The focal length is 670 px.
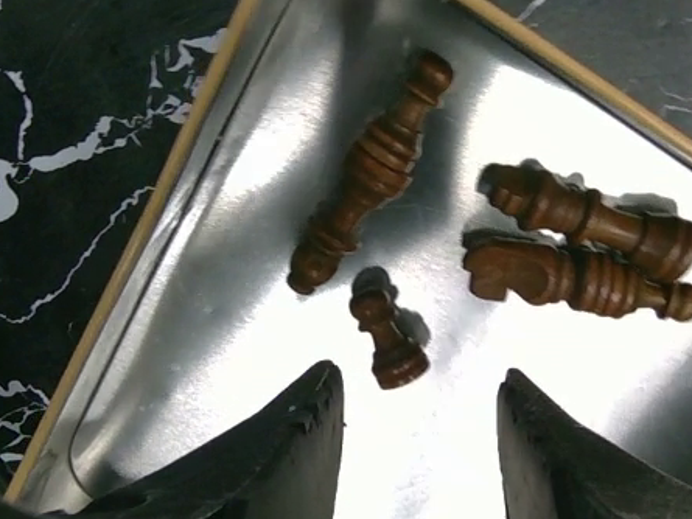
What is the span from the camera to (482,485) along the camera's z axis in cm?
20.9

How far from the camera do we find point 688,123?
0.17 metres

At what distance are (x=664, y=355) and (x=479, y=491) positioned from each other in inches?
2.87

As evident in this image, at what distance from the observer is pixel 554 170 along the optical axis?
176mm

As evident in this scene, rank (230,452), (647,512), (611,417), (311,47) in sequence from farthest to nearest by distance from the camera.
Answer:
(611,417), (311,47), (230,452), (647,512)

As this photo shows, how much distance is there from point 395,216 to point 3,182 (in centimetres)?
10.5

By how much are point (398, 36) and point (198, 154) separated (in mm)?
59

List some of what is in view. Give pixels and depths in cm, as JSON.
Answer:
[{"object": "tin", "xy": [215, 327], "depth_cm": 19.7}]

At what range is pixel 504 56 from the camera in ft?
0.55

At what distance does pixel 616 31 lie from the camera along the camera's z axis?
166 millimetres

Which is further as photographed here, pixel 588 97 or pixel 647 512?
pixel 588 97

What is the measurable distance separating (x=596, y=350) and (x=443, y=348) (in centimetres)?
4.5

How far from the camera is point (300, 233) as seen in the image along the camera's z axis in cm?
18.6

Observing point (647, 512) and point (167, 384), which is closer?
point (647, 512)

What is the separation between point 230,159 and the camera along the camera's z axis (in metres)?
0.18

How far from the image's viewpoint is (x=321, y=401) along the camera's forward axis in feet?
0.39

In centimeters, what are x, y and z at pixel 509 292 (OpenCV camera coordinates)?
(4.7, 1.0, 18.8)

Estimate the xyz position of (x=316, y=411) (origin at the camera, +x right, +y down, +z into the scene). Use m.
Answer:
(-0.005, 0.026, 0.113)
